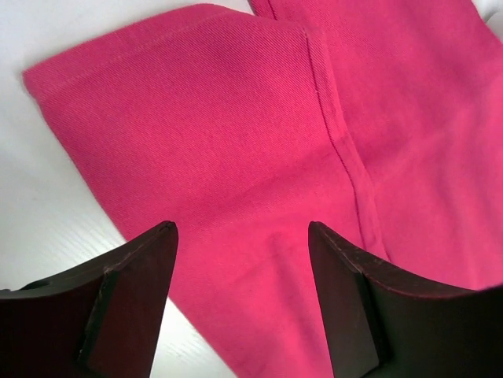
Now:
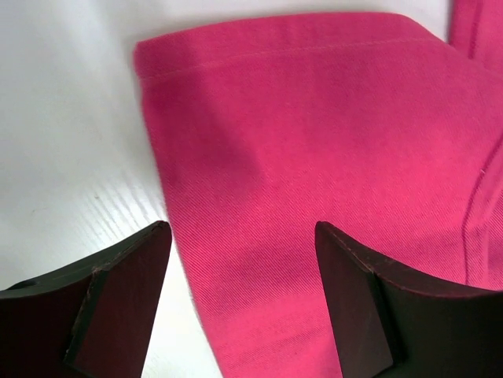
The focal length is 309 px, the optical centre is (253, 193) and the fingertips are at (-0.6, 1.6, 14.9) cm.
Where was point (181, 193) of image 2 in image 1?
[97, 175]
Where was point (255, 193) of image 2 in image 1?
[156, 161]
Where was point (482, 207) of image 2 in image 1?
[334, 119]
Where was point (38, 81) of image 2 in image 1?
out of view
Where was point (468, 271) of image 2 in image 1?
[348, 171]
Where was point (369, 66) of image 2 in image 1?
[195, 42]
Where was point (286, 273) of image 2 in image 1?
[204, 216]
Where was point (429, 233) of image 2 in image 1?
[307, 152]
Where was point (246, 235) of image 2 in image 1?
[163, 196]
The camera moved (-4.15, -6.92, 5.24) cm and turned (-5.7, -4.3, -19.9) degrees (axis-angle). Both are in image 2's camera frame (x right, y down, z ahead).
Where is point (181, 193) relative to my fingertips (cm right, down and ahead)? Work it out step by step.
In image 1: (97, 175)
Lens distortion: small
Corrected for the turn = (97, 175) rotated by (5.7, 4.3, 19.9) degrees = (142, 98)
Parallax in y = 98 - 193 = -95 px
Pixels from centre = 98 - 193 = -95 px
Depth = (focal length × move down - pixels from centre × move ahead) / parallax = (309 × (-6.92) - (-95) × 5.24) / (-95) = (-2138.28 - (-497.8)) / (-95) = -1640.48 / (-95) = 17.3 cm
Right of the camera = (x - centre x) × depth / focal length = (181 - 253) × 17.3 / 309 = -4.0 cm
Down from the camera = (y - centre y) × depth / focal length = (193 - 193) × 17.3 / 309 = 0.0 cm
Offset = (right, down, depth) - fingertips = (-4.0, 0.0, 17.3) - (-0.6, 1.6, 14.9) = (-3.4, -1.6, 2.4) cm
Between the fingers? no
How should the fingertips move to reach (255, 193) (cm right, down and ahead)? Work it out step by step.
In image 1: (156, 161)
Lens distortion: small
Corrected for the turn = (156, 161) rotated by (5.7, 4.3, 19.9) degrees = (201, 104)
Parallax in y = 104 - 193 = -89 px
Pixels from centre = 104 - 193 = -89 px
Depth = (focal length × move down - pixels from centre × move ahead) / parallax = (309 × (-6.92) - (-89) × 5.24) / (-89) = (-2138.28 - (-466.36)) / (-89) = -1671.92 / (-89) = 18.8 cm
Right of the camera = (x - centre x) × depth / focal length = (255 - 253) × 18.8 / 309 = 0.1 cm
Down from the camera = (y - centre y) × depth / focal length = (193 - 193) × 18.8 / 309 = 0.0 cm
Offset = (right, down, depth) - fingertips = (0.1, 0.0, 18.8) - (-0.6, 1.6, 14.9) = (0.7, -1.6, 3.9) cm
Between the fingers? no
